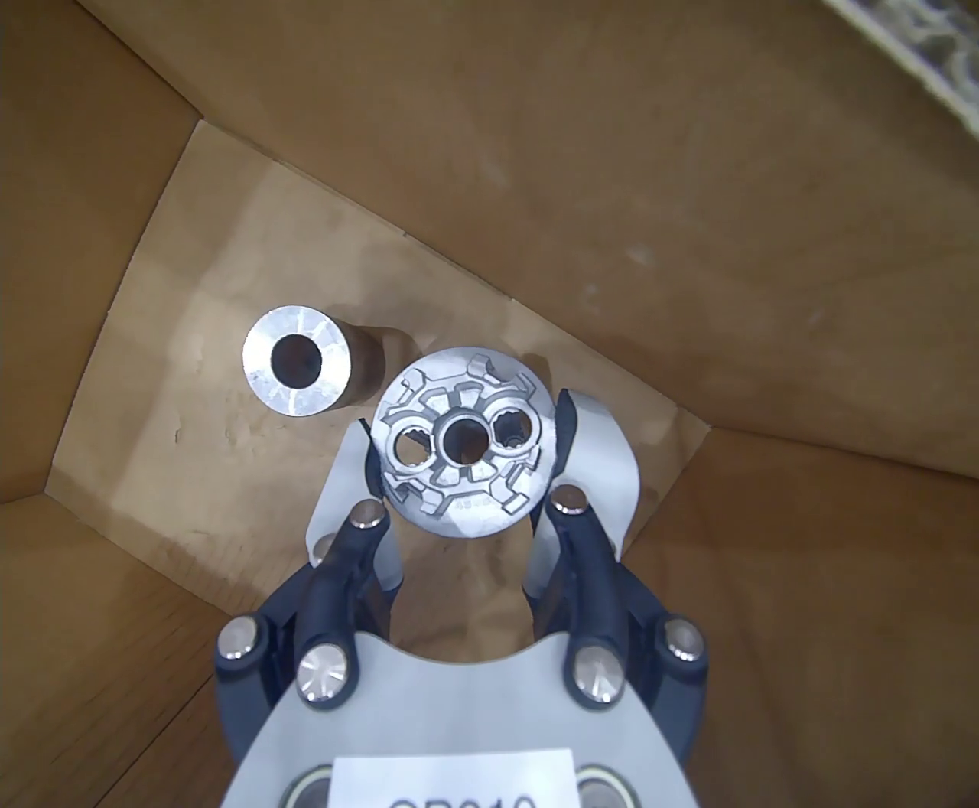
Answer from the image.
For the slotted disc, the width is 5.4 centimeters.
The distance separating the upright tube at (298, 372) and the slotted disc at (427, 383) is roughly 5.8 centimeters.
